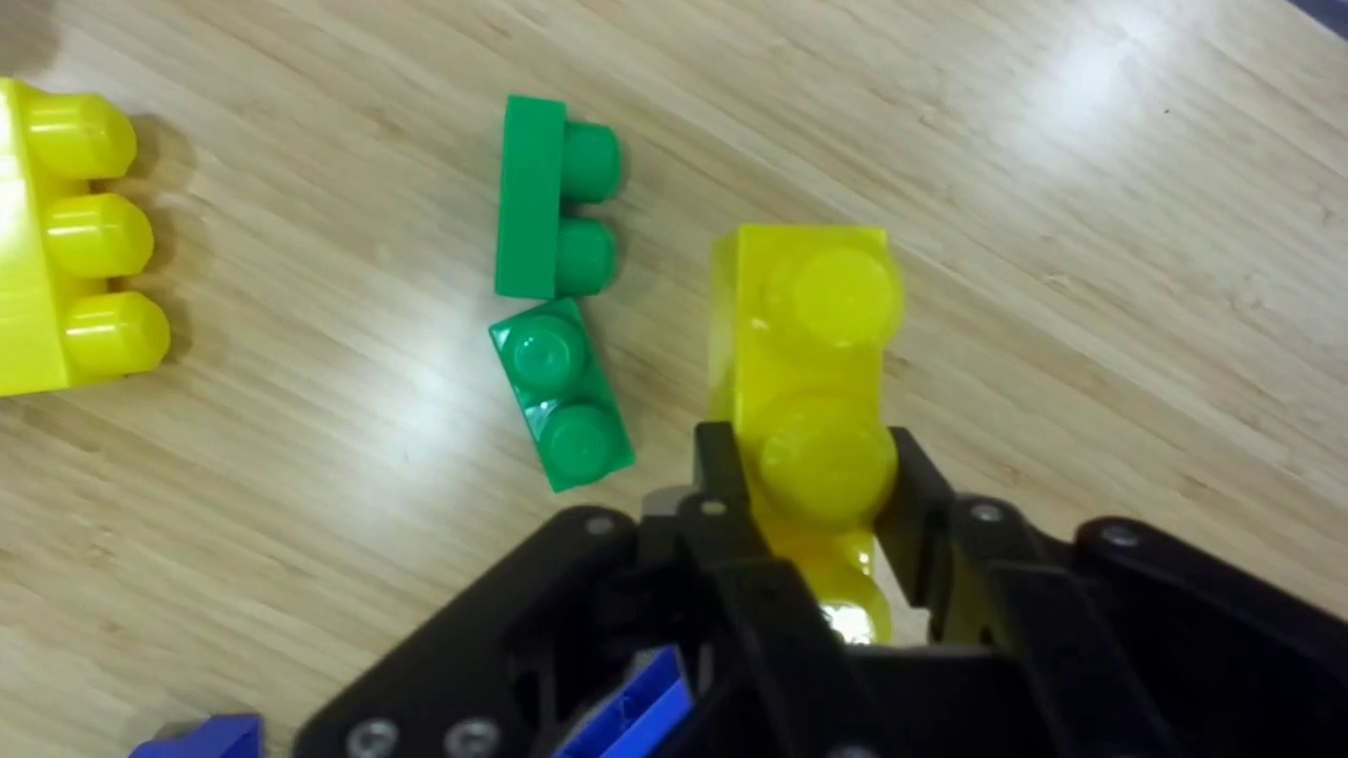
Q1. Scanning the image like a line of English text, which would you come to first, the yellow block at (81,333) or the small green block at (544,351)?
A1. The yellow block

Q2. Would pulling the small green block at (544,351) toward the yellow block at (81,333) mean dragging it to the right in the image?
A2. No

